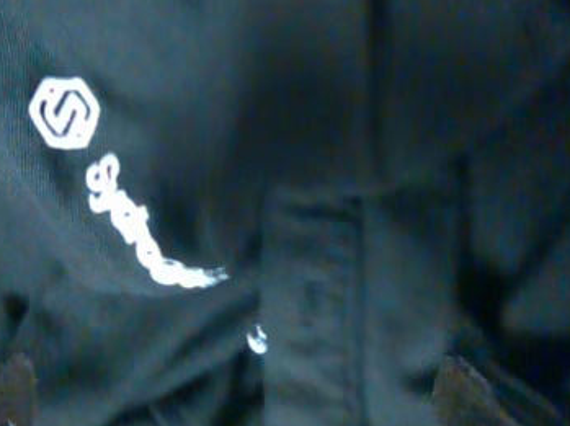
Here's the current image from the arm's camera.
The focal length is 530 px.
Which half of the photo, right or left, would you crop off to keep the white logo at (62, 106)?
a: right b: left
a
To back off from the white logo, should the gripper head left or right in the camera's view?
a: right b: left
a
